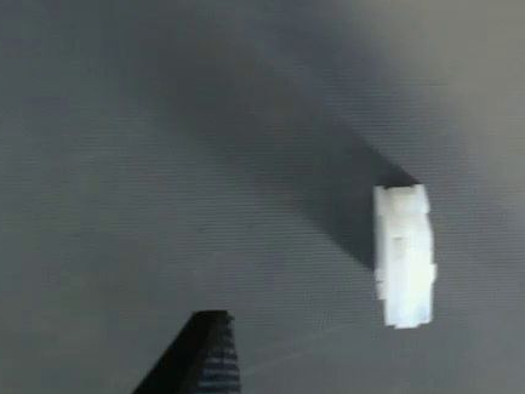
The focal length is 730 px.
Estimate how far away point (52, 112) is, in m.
0.17
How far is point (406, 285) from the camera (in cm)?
16.0
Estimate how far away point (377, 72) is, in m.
0.17
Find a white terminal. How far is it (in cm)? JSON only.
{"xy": [404, 270], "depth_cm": 15.9}
